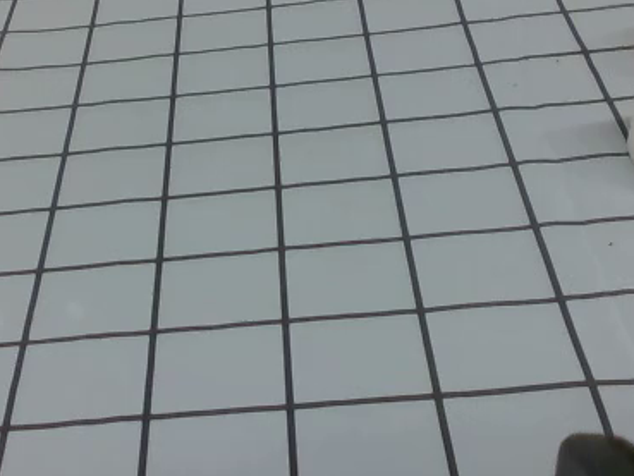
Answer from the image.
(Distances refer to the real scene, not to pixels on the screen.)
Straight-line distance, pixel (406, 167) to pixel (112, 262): 128mm.
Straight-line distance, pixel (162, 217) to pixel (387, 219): 91mm.
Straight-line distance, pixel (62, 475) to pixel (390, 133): 212mm.
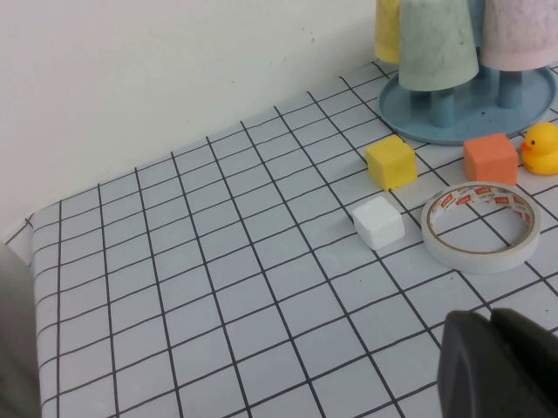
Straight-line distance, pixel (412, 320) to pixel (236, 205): 231mm.
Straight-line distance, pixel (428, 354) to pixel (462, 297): 57mm.
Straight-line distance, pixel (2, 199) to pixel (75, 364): 271mm.
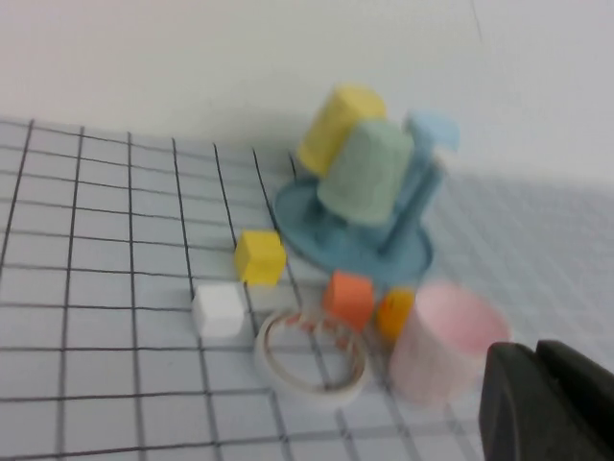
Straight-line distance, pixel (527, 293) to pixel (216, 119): 401mm.
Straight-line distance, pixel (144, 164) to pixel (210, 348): 249mm.
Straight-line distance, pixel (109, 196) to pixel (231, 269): 139mm.
